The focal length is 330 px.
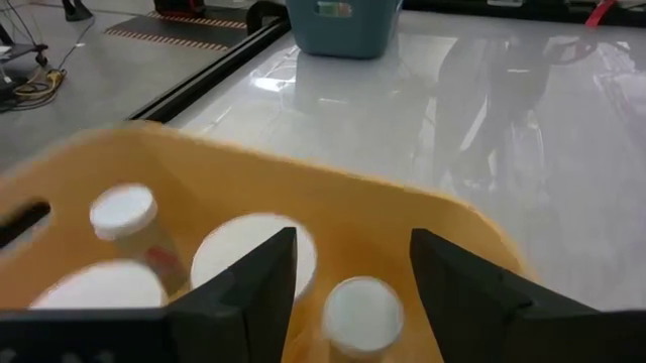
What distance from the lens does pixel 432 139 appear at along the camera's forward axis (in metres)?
0.291

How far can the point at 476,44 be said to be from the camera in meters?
0.441

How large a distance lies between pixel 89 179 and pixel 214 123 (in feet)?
0.561

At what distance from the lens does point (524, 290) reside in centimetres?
6.5

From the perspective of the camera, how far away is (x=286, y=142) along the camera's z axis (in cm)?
29.6

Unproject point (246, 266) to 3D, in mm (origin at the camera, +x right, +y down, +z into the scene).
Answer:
(-18, 19, 76)

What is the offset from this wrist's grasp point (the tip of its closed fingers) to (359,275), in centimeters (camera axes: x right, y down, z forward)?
(0.8, 2.9, 6.1)

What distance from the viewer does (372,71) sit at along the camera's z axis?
0.392m

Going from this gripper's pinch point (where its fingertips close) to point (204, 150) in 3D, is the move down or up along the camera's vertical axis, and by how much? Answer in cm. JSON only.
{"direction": "up", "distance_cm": 3.6}

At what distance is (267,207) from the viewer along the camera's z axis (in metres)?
0.168

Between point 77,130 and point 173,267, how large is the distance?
2259 mm

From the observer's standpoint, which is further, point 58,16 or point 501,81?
point 58,16

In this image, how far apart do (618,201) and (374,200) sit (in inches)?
8.15

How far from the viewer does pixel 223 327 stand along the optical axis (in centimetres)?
4.9

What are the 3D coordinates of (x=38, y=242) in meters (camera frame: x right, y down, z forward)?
(-0.132, 0.027, 0.149)

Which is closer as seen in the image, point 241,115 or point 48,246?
point 48,246

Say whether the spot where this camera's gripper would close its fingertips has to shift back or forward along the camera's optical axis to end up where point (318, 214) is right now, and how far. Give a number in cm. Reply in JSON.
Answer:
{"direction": "forward", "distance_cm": 4.9}

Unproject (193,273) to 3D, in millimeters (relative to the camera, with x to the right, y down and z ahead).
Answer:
(-50, 34, 122)

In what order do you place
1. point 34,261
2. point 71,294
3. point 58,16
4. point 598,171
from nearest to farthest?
point 71,294 < point 34,261 < point 598,171 < point 58,16

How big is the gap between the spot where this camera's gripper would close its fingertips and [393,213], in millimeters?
38

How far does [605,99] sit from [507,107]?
0.103m

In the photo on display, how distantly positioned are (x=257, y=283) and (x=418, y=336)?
0.407ft

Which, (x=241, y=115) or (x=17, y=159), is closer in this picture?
(x=241, y=115)

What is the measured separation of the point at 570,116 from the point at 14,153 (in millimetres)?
2429

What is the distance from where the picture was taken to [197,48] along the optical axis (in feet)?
8.969

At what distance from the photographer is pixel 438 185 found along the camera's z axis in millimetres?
249

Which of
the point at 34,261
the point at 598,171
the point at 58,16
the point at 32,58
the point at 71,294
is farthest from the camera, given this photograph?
the point at 58,16
